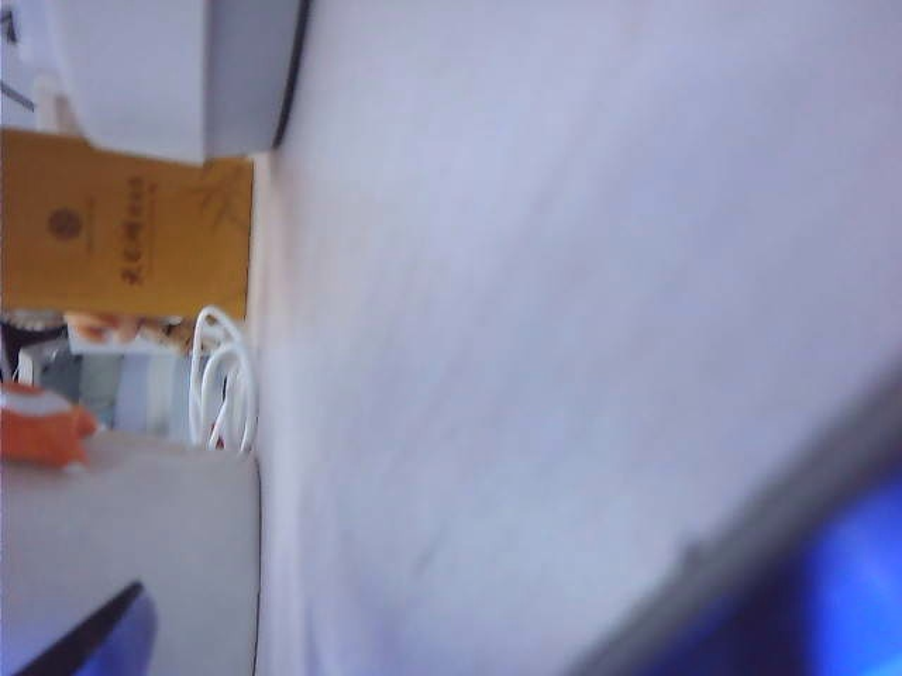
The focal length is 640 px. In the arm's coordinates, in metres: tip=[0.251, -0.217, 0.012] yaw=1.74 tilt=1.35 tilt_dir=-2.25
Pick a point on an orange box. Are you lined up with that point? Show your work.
Orange box: pixel (128, 223)
Spot straight below the gripper: (399, 585)
Gap right in the image ≈ -0.217 m
Gap up in the image ≈ 0.139 m
Image right, in the arm's axes = (cos(yaw), sin(yaw)) = (cos(1.74), sin(1.74)) = (-0.168, 0.986)
Image up, in the arm's axes = (-sin(yaw), cos(yaw)) = (-0.986, -0.168)
Move = gap right × image right + gap up × image up = -0.217 × (-0.168, 0.986) + 0.139 × (-0.986, -0.168) = (-0.101, -0.237) m
Target = tip + move = (0.251, -0.217) + (-0.101, -0.237) = (0.150, -0.454) m
Length of the move = √((-0.101)² + (-0.237)²) = 0.258 m
Lined up (within 0.02 m)? 0.258 ≥ 0.02, so no
